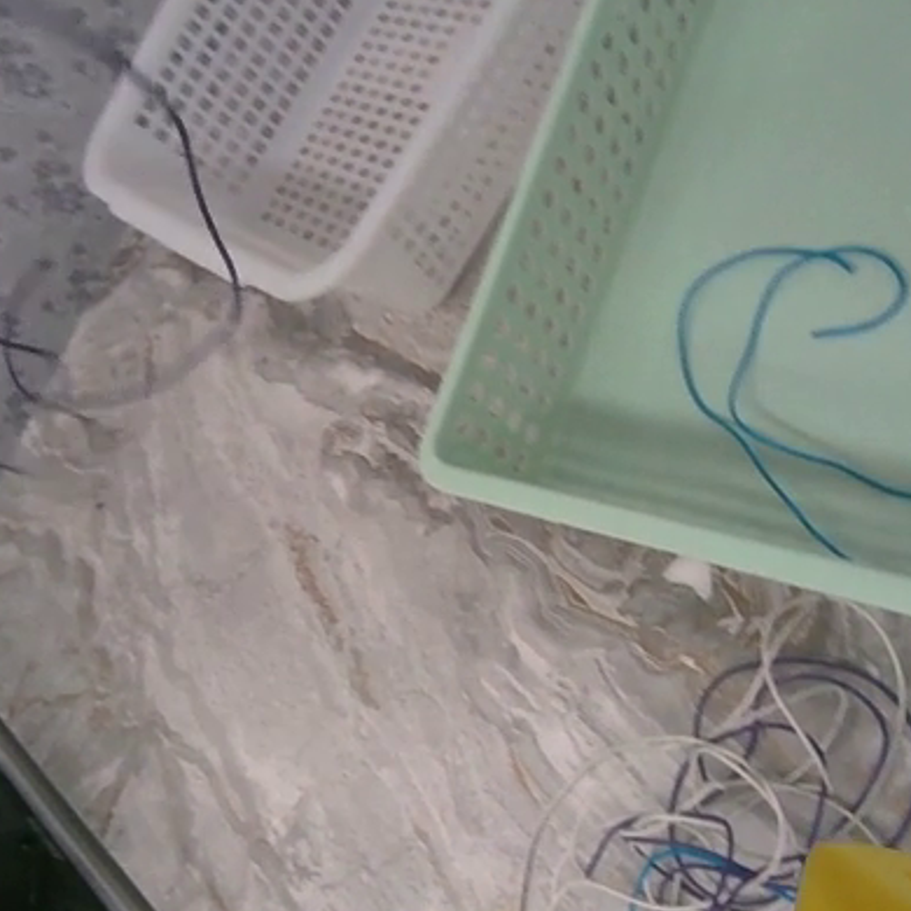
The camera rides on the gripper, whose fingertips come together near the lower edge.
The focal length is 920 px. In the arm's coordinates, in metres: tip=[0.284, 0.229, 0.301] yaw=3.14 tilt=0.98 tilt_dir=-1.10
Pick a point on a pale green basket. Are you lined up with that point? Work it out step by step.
Pale green basket: pixel (540, 293)
Where the gripper would land, going straight down: (859, 904)
Error right in the image: about -0.067 m
Error up in the image: about 0.246 m
Image right, in the arm's axes = (cos(yaw), sin(yaw)) = (cos(3.14), sin(3.14)) = (-1.000, 0.002)
Image up, in the arm's axes = (-sin(yaw), cos(yaw)) = (-0.002, -1.000)
Move = error right * image right + error up * image up = -0.067 * (-1.000, 0.002) + 0.246 * (-0.002, -1.000) = (0.067, -0.246) m
Target = tip + move = (0.284, 0.229) + (0.067, -0.246) = (0.351, -0.017) m
Distance to move = sqrt(0.067^2 + (-0.246)^2) = 0.255 m
Lined up (within 0.02 m)? 0.255 >= 0.02, so no
